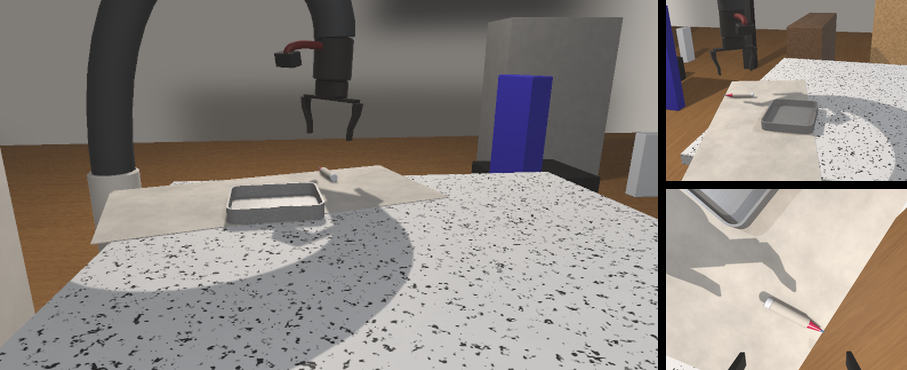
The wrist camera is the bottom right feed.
How much left-right adjustment before the fingers are lined up with the marker? A rough figure will do.
=> left by 10mm
vertical offset, wrist-cam image, gripper line to the marker
A rough figure will do.
=> up by 13mm
Camera distance of the marker?
A) 204mm
B) 315mm
=> A) 204mm
